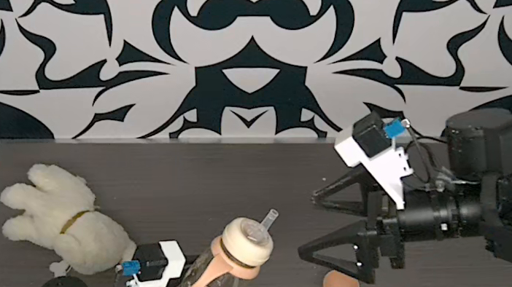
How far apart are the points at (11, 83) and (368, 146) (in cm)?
87.4
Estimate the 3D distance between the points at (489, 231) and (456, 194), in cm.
5.8
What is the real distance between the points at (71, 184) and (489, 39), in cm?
85.9
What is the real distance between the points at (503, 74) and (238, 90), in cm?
54.9
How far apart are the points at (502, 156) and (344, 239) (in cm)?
15.6
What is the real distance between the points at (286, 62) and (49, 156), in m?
0.570
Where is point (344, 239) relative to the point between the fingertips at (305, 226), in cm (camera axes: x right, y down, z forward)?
2.7, 0.9, -7.5
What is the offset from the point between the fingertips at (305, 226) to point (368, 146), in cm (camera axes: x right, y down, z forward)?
4.9, -8.0, -7.9
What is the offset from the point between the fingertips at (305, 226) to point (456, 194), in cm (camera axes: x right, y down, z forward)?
13.9, -3.4, -6.5
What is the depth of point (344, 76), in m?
1.160
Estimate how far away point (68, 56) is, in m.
1.102
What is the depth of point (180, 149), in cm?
126.7
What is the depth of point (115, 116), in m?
1.219
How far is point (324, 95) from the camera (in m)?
1.187
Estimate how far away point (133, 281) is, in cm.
58.5
